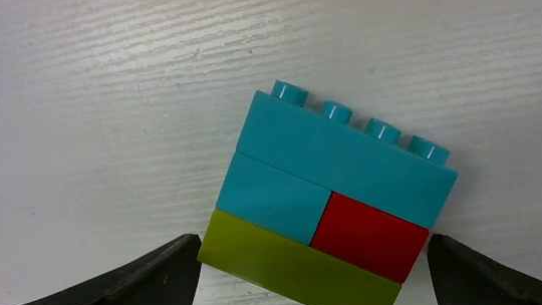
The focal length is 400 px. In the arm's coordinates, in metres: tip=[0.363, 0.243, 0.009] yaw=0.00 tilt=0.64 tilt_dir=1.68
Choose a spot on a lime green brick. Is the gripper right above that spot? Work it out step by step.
Lime green brick: pixel (288, 268)
Going straight down, the gripper lands at: (312, 244)
Gap right in the image ≈ -0.006 m
Gap up in the image ≈ -0.001 m
Image right, in the arm's axes = (cos(yaw), sin(yaw)) = (cos(0.00), sin(0.00)) = (1.000, 0.000)
Image up, in the arm's axes = (-sin(yaw), cos(yaw)) = (0.000, 1.000)
Move = gap right × image right + gap up × image up = -0.006 × (1.000, 0.000) + (-0.001) × (0.000, 1.000) = (-0.006, -0.001) m
Target = tip + move = (0.363, 0.243) + (-0.006, -0.001) = (0.357, 0.242) m
Length of the move = √((-0.006)² + (-0.001)²) = 0.006 m
Lined up (within 0.02 m)? 0.006 < 0.02, so yes
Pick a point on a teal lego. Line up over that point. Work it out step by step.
Teal lego: pixel (261, 195)
Going straight down, the gripper lands at: (312, 244)
Gap right in the image ≈ -0.014 m
Gap up in the image ≈ 0.024 m
Image right, in the arm's axes = (cos(yaw), sin(yaw)) = (cos(0.00), sin(0.00)) = (1.000, 0.000)
Image up, in the arm's axes = (-sin(yaw), cos(yaw)) = (0.000, 1.000)
Move = gap right × image right + gap up × image up = -0.014 × (1.000, 0.000) + 0.024 × (0.000, 1.000) = (-0.014, 0.024) m
Target = tip + move = (0.363, 0.243) + (-0.014, 0.024) = (0.349, 0.267) m
Length of the move = √((-0.014)² + 0.024²) = 0.028 m
Lined up before the move (within 0.02 m)? 0.028 ≥ 0.02, so no
